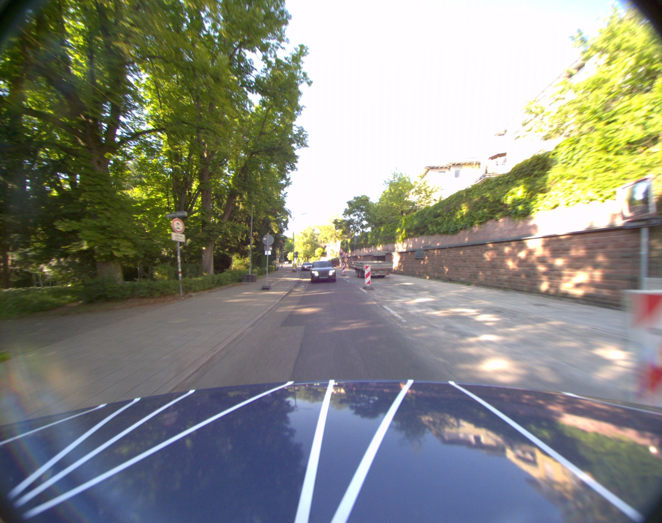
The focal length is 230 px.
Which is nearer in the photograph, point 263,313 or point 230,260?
point 263,313

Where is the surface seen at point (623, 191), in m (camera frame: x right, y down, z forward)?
(7.68, -1.90, 6.13)

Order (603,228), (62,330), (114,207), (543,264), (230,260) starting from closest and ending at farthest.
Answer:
(62,330) < (603,228) < (543,264) < (114,207) < (230,260)

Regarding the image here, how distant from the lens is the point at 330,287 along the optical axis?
14656 millimetres

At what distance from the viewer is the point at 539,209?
9.49m

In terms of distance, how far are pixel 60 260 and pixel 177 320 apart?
8.00 m

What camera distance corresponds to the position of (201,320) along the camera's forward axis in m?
6.53

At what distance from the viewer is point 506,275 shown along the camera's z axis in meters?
10.5

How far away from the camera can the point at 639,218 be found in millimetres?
5801

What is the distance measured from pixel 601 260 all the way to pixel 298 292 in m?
11.7

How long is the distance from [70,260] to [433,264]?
20100 millimetres

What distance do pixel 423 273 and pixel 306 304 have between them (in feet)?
41.7

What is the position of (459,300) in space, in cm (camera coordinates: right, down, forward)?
(504, 144, 925)

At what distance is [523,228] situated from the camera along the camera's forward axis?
33.8 ft

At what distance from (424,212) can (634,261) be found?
48.4 ft

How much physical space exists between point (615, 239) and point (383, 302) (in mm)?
6852

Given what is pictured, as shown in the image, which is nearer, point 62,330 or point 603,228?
point 62,330

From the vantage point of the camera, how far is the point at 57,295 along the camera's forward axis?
9.57 meters

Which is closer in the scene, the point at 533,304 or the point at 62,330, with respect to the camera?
the point at 62,330

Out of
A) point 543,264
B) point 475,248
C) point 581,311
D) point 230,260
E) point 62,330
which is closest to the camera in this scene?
point 62,330

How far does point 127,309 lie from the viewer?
8.52 metres

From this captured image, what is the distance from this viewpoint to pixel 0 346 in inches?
201

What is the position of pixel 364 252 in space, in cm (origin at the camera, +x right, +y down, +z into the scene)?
(533, -197, 3815)
